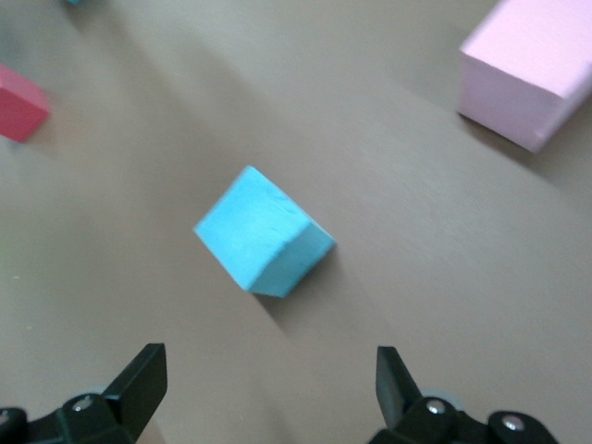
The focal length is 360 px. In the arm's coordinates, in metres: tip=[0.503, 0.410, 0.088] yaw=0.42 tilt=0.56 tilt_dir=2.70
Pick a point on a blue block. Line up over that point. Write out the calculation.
Blue block: at (260, 235)
Going straight down, the gripper lands at: (334, 345)
Gap right in the picture ≈ -0.029 m
Gap up in the picture ≈ 0.070 m
Picture right, in the arm's axes = (cos(yaw), sin(yaw)) = (cos(0.42), sin(0.42)) = (0.913, 0.408)
Picture up, in the arm's axes = (-sin(yaw), cos(yaw)) = (-0.408, 0.913)
Move = gap right × picture right + gap up × picture up = -0.029 × (0.913, 0.408) + 0.070 × (-0.408, 0.913) = (-0.055, 0.052) m
Target = tip + move = (0.503, 0.410) + (-0.055, 0.052) = (0.448, 0.462) m
Distance to move = √((-0.055)² + 0.052²) = 0.076 m
Already lined up (within 0.02 m)? 0.076 ≥ 0.02, so no
